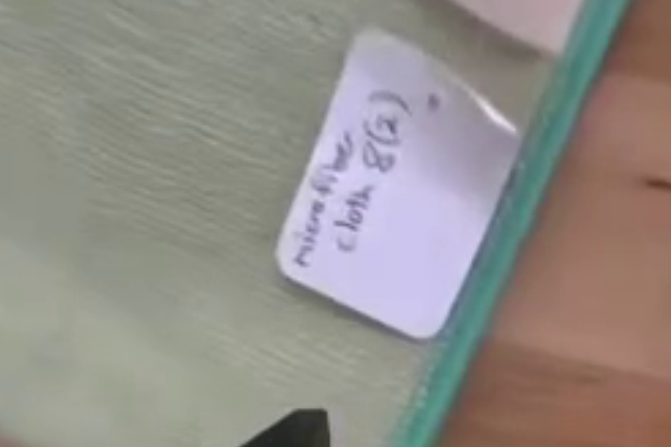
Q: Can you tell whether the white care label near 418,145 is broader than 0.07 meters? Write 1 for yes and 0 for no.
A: 0
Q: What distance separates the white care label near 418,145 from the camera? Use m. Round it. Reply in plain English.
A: From the viewpoint of this photo, the white care label near 418,145 is 0.17 meters away.
